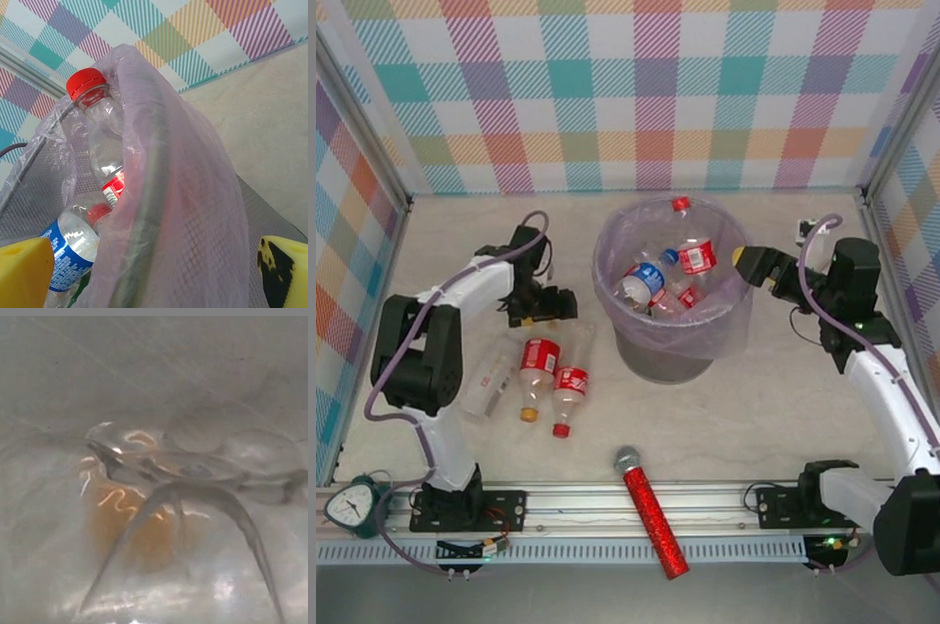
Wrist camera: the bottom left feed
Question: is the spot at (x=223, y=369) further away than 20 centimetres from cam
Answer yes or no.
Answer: no

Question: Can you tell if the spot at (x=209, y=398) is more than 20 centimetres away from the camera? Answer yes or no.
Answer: no

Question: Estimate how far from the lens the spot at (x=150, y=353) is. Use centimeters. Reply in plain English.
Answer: Close to 10.6 centimetres.

